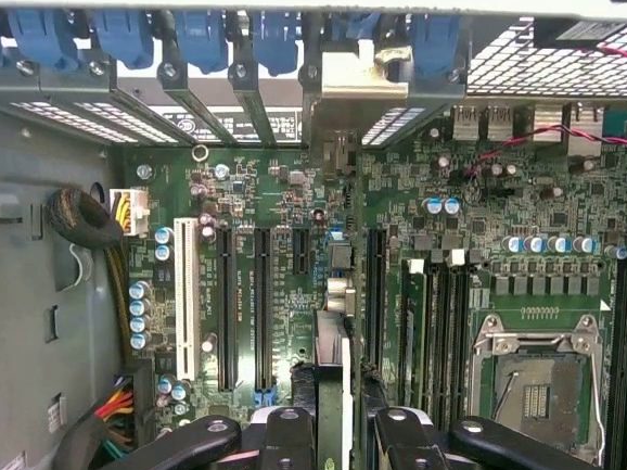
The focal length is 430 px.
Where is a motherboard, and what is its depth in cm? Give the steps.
Pixel: (478, 272)
Edges: (129, 264), (618, 300)
Size in pixels = sqrt((618 - 129)^2 + (300 - 264)^2) = 490 px
Actual size ≈ 27.7 cm
Distance = focal length * actual size / size in pixels = 430 * 27.7 / 490 = 24.3 cm
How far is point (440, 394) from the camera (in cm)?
24.2
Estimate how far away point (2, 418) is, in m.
0.148
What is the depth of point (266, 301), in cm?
23.4
